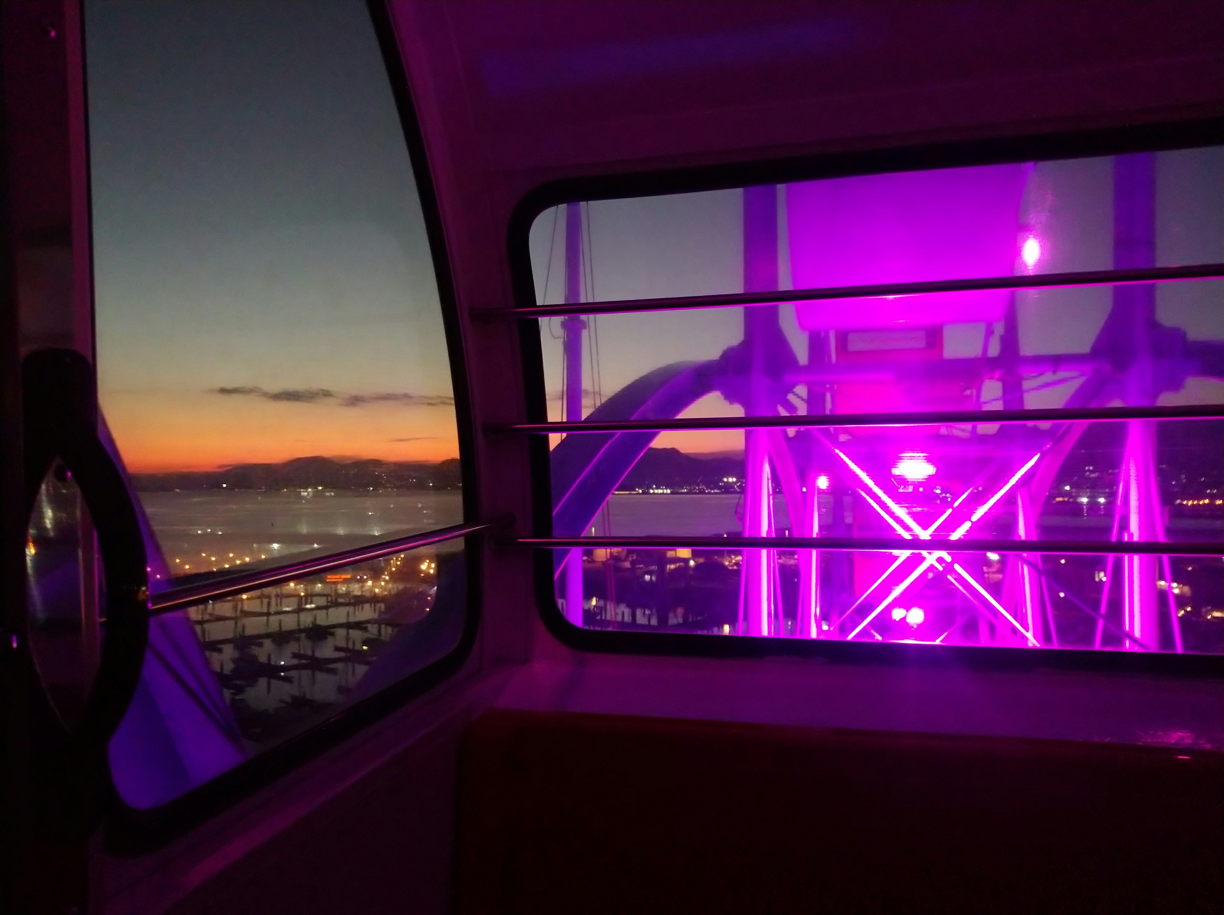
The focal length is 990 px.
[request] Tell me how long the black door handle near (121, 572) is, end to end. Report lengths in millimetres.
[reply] 340
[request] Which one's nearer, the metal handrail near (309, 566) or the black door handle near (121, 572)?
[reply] black door handle
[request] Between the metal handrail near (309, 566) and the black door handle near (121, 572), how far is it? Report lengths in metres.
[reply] 0.347
